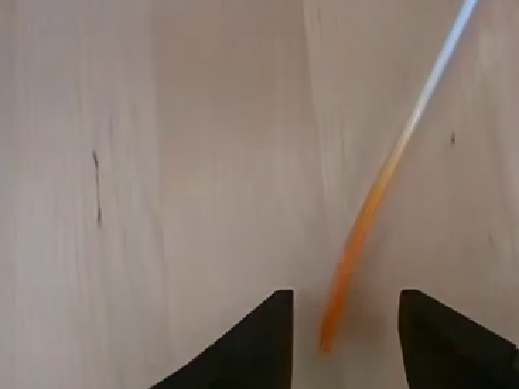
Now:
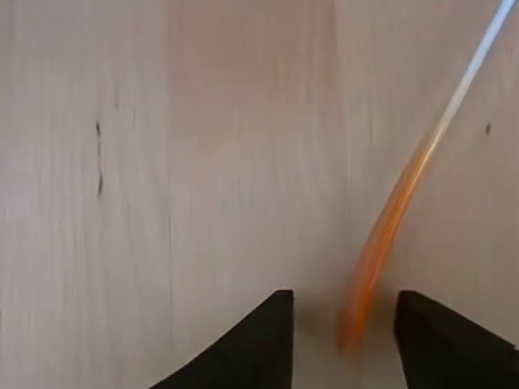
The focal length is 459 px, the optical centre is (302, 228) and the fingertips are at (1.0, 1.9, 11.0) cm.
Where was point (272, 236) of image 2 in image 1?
[255, 245]
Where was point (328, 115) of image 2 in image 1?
[303, 134]
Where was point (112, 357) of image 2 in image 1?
[114, 364]
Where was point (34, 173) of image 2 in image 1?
[39, 203]
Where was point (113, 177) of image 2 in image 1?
[111, 202]
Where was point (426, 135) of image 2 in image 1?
[393, 144]
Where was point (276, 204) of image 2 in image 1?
[258, 216]
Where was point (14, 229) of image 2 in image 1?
[24, 254]
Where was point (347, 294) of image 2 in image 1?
[329, 292]
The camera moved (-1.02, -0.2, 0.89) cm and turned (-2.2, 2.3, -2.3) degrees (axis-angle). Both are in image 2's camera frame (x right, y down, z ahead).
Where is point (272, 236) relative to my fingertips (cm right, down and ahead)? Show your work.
Match in image 1: (255, 245)
Lens distortion: small
Corrected for the turn = (255, 245) rotated by (2.2, -2.3, 2.3) degrees = (236, 225)
Parallax in x = 236 − 272 = -36 px
Pixels from centre = 236 − 302 = -66 px
Depth = (focal length × move right − pixels from centre × move ahead) ÷ parallax = (459 × (-1.02) − (-66) × 0.89) ÷ (-36) = (-468.18 − (-58.74)) ÷ (-36) = -409.44 ÷ (-36) = 11.4 cm
Right of the camera = (x − centre x) × depth ÷ focal length = (272 − 302) × 11.4 ÷ 459 = -0.7 cm
Down from the camera = (y − centre y) × depth ÷ focal length = (236 − 228) × 11.4 ÷ 459 = 0.2 cm
Offset = (right, down, depth) − fingertips = (-0.7, 0.2, 11.4) − (1.0, 1.9, 11.0) = (-1.7, -1.7, 0.4) cm
Would the fingertips close on that exact spot? maybe
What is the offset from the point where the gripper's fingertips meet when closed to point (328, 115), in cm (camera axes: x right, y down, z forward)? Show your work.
Match in image 1: (303, 134)
Lens distortion: small
Corrected for the turn = (303, 134) rotated by (2.2, -2.3, 2.3) degrees = (289, 115)
Parallax in x = 289 − 328 = -39 px
Pixels from centre = 289 − 302 = -13 px
Depth = (focal length × move right − pixels from centre × move ahead) ÷ parallax = (459 × (-1.02) − (-13) × 0.89) ÷ (-39) = (-468.18 − (-11.57)) ÷ (-39) = -456.61 ÷ (-39) = 11.7 cm
Right of the camera = (x − centre x) × depth ÷ focal length = (328 − 302) × 11.7 ÷ 459 = 0.7 cm
Down from the camera = (y − centre y) × depth ÷ focal length = (115 − 228) × 11.7 ÷ 459 = -2.9 cm
Offset = (right, down, depth) − fingertips = (0.7, -2.9, 11.7) − (1.0, 1.9, 11.0) = (-0.3, -4.8, 0.7) cm
Would the fingertips close on that exact spot? no
